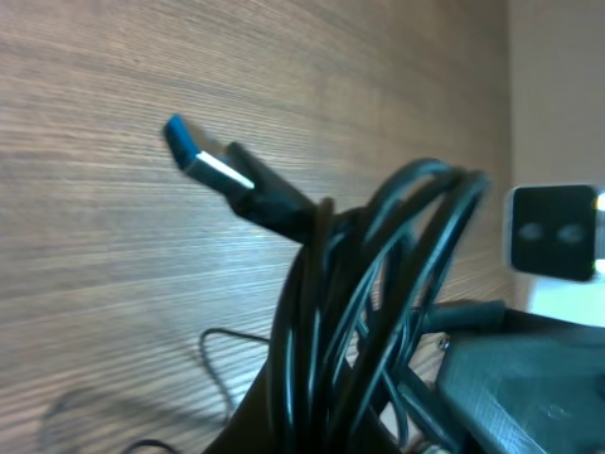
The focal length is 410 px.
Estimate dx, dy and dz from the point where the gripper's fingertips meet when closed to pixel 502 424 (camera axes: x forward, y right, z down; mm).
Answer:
(21, 57, 23)

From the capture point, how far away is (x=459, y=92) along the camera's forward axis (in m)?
0.62

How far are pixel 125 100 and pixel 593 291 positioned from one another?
0.28 m

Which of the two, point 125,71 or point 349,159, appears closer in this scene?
point 125,71

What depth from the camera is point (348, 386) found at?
0.241 feet

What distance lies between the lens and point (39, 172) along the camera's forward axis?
0.23 meters

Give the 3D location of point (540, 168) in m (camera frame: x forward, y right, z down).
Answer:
(0.788, 0.466, -0.115)

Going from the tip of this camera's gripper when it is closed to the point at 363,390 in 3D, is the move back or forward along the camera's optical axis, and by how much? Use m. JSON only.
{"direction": "back", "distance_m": 0.024}

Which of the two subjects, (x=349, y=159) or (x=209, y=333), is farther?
(x=349, y=159)

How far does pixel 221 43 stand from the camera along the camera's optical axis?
0.32 metres

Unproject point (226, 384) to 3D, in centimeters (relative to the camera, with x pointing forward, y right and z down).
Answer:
(31.6, -5.9, 12.1)

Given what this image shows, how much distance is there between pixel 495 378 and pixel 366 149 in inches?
14.04

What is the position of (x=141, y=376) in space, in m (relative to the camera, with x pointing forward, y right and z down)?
(0.270, -0.106, 0.098)

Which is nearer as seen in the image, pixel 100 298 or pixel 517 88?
pixel 100 298

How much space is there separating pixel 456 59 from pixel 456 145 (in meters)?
0.13

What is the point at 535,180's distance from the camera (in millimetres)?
794

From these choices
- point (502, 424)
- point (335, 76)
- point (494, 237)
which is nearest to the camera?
point (502, 424)

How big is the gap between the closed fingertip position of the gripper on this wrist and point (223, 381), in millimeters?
243

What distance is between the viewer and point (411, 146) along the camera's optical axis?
517 mm

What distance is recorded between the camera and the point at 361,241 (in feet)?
0.31

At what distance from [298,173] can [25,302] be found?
228 mm

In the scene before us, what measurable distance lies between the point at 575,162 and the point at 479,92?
0.25 meters

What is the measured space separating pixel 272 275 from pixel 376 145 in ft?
0.67

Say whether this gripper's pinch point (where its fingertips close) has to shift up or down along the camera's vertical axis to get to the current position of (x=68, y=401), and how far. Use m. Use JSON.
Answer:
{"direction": "down", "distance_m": 0.068}

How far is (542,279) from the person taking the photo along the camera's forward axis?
190 millimetres

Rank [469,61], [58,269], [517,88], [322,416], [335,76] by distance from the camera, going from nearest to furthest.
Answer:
1. [322,416]
2. [58,269]
3. [335,76]
4. [469,61]
5. [517,88]

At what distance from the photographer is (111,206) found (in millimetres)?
257
